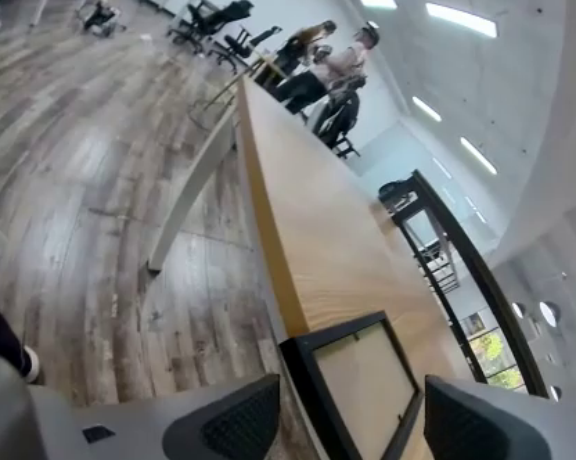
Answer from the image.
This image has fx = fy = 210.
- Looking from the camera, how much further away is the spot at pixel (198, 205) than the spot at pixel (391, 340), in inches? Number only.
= 39.0
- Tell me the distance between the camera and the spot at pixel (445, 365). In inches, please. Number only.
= 12.2
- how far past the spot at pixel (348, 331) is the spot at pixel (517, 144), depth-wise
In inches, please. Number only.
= 98.0
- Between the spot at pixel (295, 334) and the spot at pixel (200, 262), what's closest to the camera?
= spot at pixel (295, 334)
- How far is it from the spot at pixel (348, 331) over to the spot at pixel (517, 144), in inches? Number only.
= 214.2
